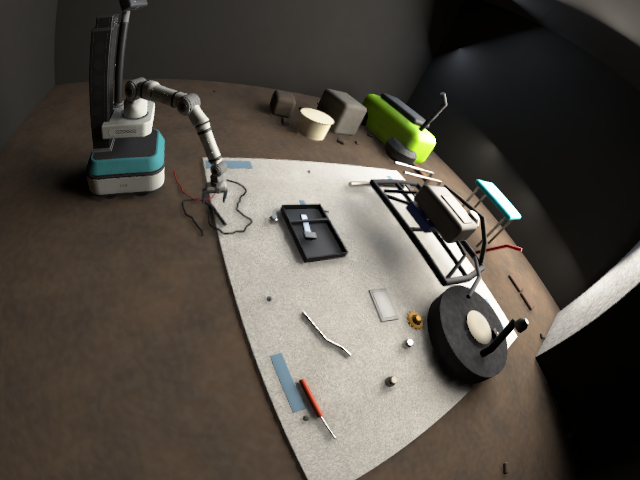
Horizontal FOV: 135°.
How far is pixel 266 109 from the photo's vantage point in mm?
2875

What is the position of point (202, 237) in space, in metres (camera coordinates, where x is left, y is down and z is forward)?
(0.656, -0.014, 1.418)

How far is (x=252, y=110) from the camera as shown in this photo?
273.1cm

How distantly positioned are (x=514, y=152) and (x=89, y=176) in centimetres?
468.0

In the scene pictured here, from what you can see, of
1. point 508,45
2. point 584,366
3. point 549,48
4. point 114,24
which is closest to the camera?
point 114,24

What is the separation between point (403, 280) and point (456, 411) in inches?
37.26

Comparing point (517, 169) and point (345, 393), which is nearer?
point (345, 393)

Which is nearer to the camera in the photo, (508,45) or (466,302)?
(466,302)

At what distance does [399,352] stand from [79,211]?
204.0 cm

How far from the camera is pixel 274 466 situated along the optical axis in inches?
31.63

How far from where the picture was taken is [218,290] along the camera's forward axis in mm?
1253

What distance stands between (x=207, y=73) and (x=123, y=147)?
7.663ft

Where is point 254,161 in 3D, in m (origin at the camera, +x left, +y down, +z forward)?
(0.521, -0.624, 2.052)

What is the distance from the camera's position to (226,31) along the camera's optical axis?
2.530 m

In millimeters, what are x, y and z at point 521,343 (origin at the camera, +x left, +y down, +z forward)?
(-1826, 938, 1856)

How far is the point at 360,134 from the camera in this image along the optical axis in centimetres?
338.7

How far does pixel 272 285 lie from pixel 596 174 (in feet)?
13.066

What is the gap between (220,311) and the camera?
3.892ft

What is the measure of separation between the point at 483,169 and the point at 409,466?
4.028m

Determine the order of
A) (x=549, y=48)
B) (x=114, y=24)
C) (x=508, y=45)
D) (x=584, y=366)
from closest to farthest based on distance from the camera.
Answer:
(x=114, y=24)
(x=584, y=366)
(x=549, y=48)
(x=508, y=45)

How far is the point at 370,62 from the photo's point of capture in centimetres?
368.1

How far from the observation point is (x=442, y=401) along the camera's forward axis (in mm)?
1242

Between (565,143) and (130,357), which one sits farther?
(565,143)
